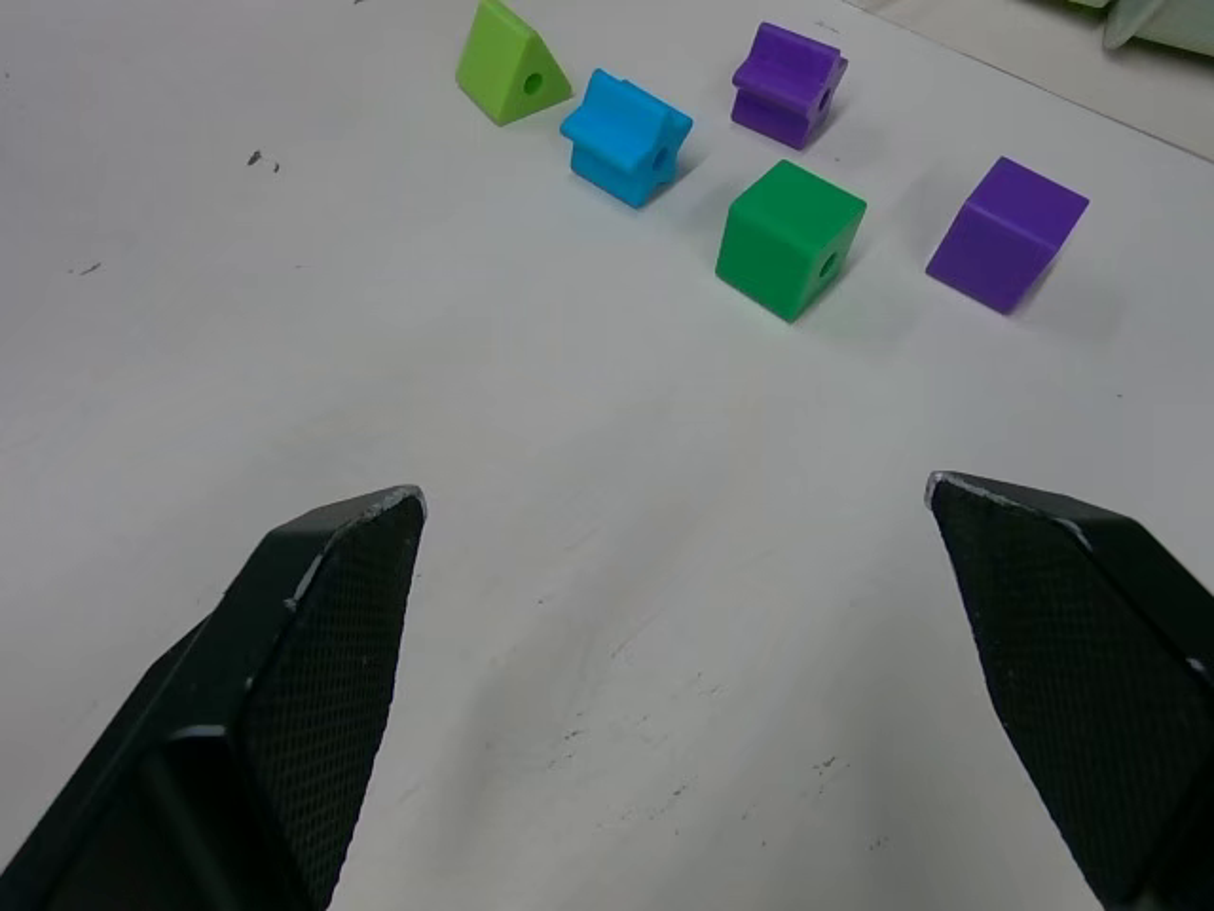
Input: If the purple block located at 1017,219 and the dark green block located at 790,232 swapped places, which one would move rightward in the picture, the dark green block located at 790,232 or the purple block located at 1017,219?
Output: The dark green block.
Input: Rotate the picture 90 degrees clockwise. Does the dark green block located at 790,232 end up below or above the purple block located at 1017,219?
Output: Above.
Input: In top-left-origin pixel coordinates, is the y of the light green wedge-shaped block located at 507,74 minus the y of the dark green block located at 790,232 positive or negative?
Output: Negative.
